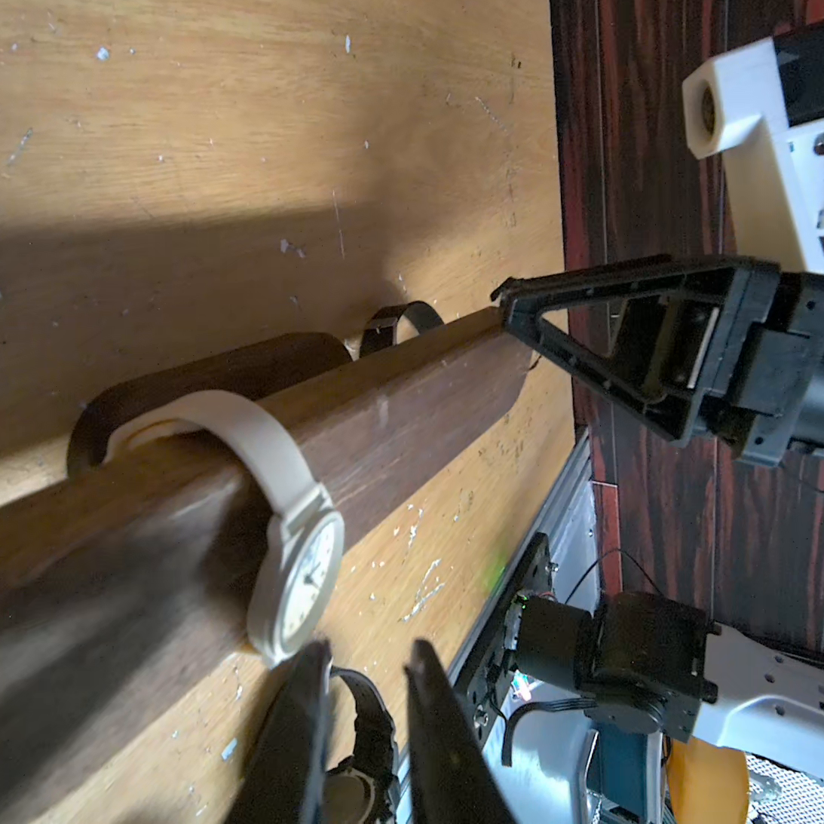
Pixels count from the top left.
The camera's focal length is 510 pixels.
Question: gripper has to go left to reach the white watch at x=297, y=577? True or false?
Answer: True.

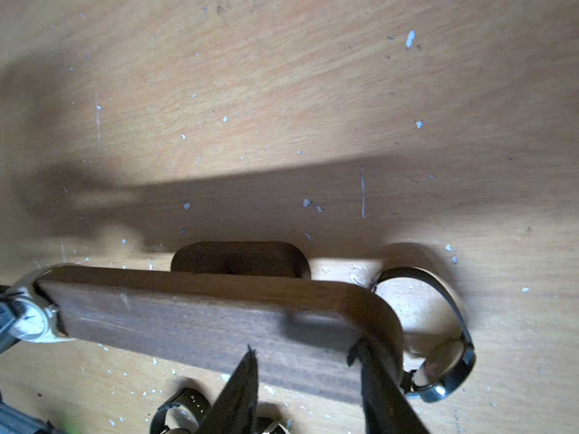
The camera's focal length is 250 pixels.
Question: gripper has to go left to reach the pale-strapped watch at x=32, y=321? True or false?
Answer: True.

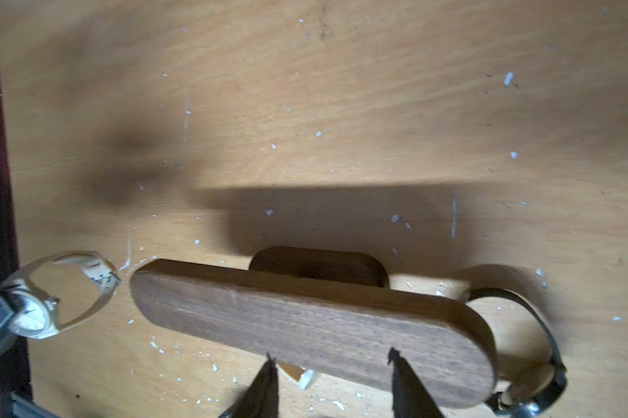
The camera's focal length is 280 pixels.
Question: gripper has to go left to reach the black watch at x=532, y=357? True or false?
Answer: False.

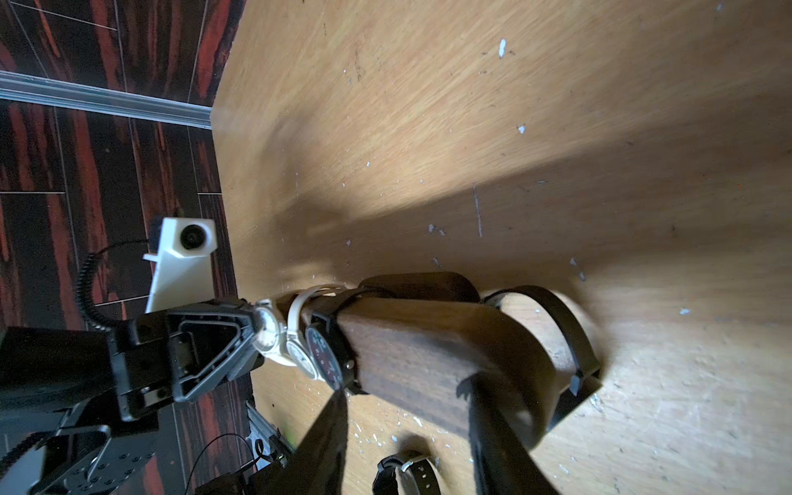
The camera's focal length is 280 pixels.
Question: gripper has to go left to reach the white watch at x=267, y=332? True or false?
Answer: True.

